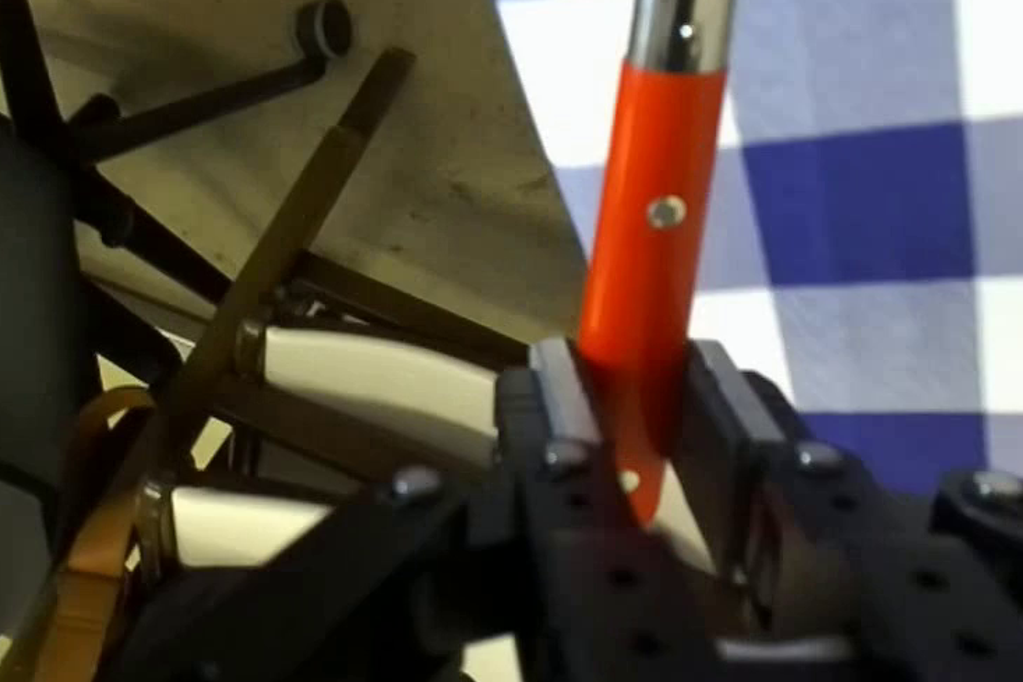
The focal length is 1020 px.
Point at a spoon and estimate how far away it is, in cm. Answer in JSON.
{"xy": [670, 127], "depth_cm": 13.8}
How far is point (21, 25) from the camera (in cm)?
119.3
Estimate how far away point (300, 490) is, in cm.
72.1
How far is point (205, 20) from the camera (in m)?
1.282
